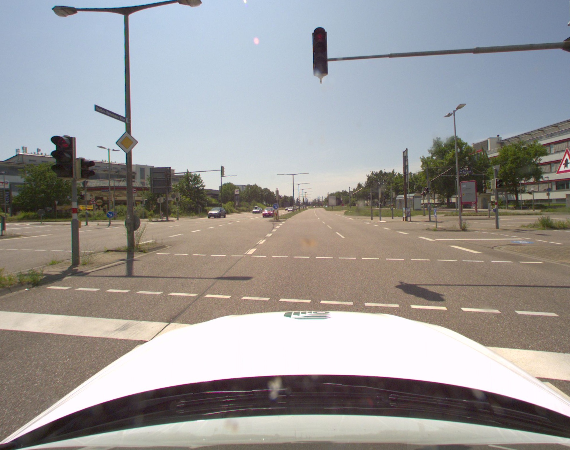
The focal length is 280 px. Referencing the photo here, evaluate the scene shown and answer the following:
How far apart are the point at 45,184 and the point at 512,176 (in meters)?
73.6

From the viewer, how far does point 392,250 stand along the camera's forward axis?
30.3 ft

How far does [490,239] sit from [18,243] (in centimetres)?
2088

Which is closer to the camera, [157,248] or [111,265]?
[111,265]

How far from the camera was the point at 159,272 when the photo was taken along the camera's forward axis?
7059mm

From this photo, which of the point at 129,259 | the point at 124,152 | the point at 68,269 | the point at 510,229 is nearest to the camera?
the point at 68,269

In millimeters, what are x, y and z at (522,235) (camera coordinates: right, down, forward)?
(10959, 480, 12227)

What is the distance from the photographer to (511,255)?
26.1ft

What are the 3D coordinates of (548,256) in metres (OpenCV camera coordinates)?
(7.55, 0.88, 7.58)

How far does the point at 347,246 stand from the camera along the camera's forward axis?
1053cm

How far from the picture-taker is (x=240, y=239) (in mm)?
13787

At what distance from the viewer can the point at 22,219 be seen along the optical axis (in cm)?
4669

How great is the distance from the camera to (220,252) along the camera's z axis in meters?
9.98

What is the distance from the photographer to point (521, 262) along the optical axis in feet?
22.6

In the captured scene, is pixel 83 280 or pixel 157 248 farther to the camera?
pixel 157 248

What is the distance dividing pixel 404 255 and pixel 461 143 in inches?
2321

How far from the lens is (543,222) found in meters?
15.0

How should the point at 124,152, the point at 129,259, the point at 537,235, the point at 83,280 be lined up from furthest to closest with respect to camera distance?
the point at 537,235
the point at 124,152
the point at 129,259
the point at 83,280

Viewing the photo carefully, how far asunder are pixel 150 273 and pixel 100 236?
1197 centimetres

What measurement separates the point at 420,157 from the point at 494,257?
2358 inches

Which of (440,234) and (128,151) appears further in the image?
(440,234)

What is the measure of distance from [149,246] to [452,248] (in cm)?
1124

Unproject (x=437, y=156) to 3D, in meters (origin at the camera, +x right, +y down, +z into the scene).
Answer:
(33.18, -14.60, 57.71)
